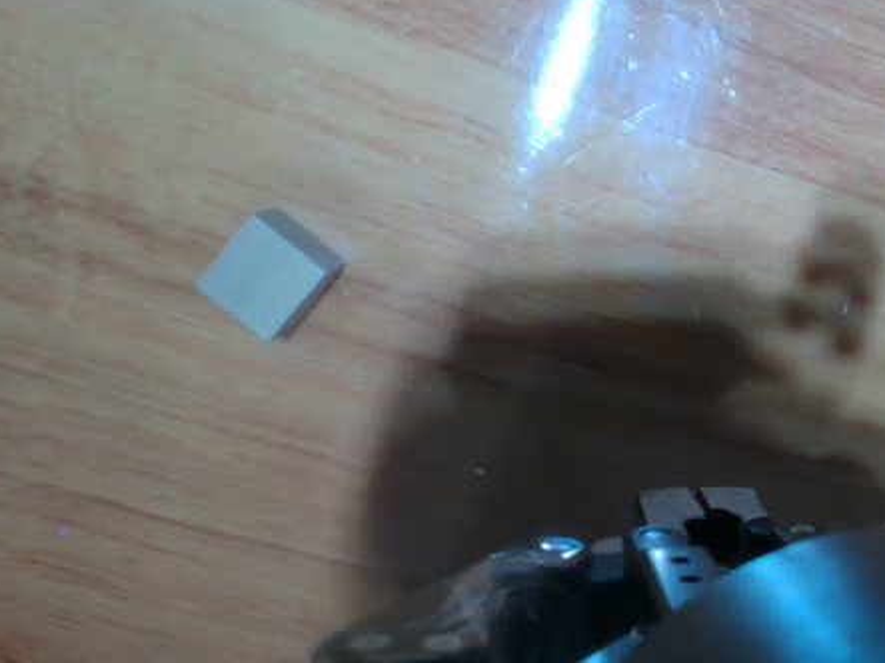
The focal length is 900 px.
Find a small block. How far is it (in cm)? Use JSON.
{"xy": [276, 270], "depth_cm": 28.3}
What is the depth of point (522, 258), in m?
0.311
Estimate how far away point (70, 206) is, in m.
0.311
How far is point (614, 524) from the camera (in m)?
0.324
